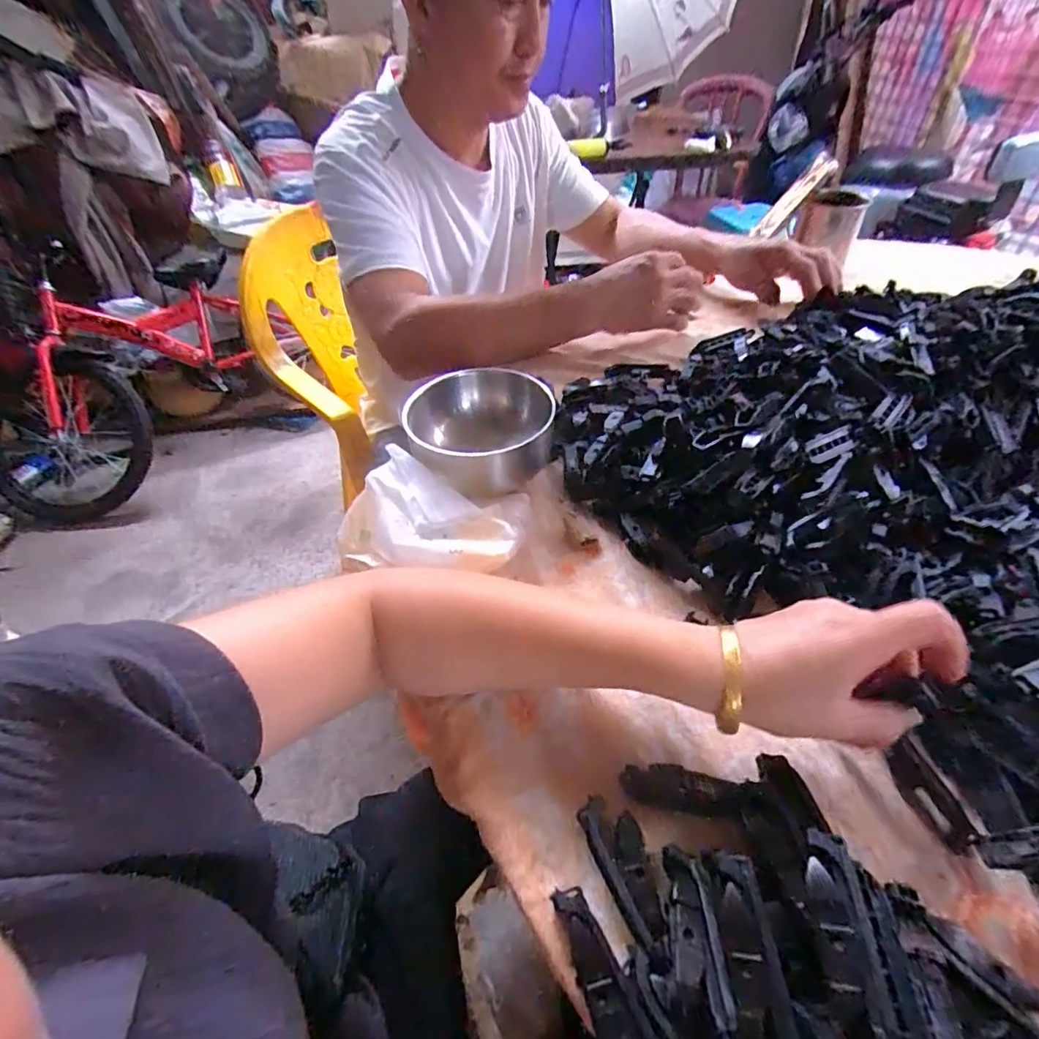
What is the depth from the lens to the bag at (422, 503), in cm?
39.1
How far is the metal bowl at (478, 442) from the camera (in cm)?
44.8
